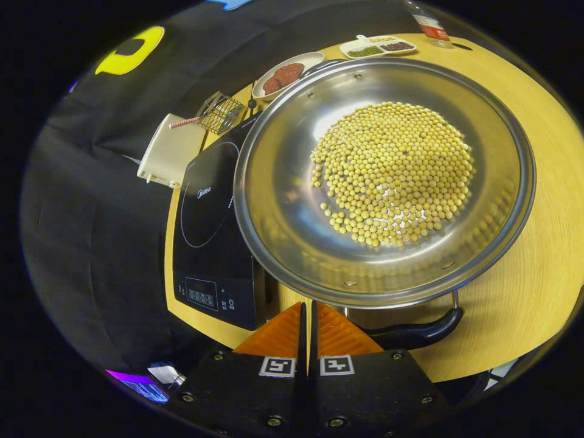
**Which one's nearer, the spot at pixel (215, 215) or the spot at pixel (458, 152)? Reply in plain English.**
Between the spot at pixel (215, 215) and the spot at pixel (458, 152), the one closer to the camera is the spot at pixel (458, 152).

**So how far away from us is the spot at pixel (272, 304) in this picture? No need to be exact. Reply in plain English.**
The spot at pixel (272, 304) lies at roughly 230 millimetres from the camera.

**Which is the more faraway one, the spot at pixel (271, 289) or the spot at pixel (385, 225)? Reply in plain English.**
In terms of distance to the camera, between the spot at pixel (271, 289) and the spot at pixel (385, 225) the larger belongs to the spot at pixel (271, 289).

